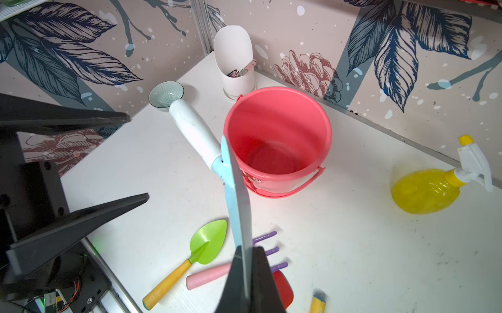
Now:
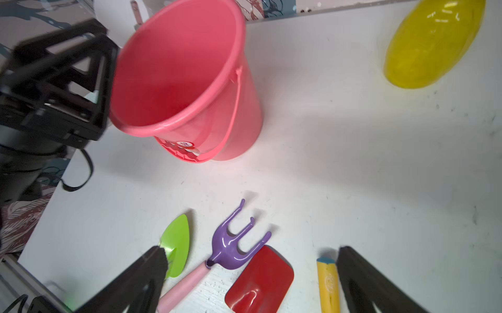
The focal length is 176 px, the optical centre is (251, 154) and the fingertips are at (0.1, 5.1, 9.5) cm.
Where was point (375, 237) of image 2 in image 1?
[354, 296]
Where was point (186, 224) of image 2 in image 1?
[224, 229]
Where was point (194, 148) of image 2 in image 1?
[257, 183]
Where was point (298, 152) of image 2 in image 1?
[321, 216]
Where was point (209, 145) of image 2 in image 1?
[267, 185]
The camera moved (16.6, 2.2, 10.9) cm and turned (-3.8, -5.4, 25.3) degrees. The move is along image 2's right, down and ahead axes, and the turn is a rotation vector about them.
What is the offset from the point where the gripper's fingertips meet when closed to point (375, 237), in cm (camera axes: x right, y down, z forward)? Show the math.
Match in image 1: (354, 296)
Lens distortion: small, but non-square pixels can throw off triangulation
Depth ≈ 24.4 cm
Right of the camera ≈ 17.2 cm
Down from the camera ≈ 10.8 cm
Offset = (right, down, depth) - fingertips = (17.2, 10.8, 24.4) - (0.1, 5.1, 9.5) = (17.1, 5.7, 14.9) cm
Between the fingers? no
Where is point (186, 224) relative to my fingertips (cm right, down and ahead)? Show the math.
Match in image 1: (224, 229)
Lens distortion: small
Without the rotation = (224, 229) rotated by (3.8, 5.4, -25.3) degrees = (272, 216)
Parallax in x = 272 - 186 = 86 px
Pixels from centre = 272 - 251 = 21 px
Depth = (focal length × move right - pixels from centre × move ahead) / parallax = (176 × 16.6 - 21 × 10.9) / 86 = (2921.6 - 228.9) / 86 = 2692.7 / 86 = 31.3 cm
Right of the camera ≈ -11.6 cm
Down from the camera ≈ 11.7 cm
Offset = (right, down, depth) - fingertips = (-11.6, 11.7, 31.3) - (0.1, 5.1, 9.5) = (-11.7, 6.6, 21.8) cm
Between the fingers? no
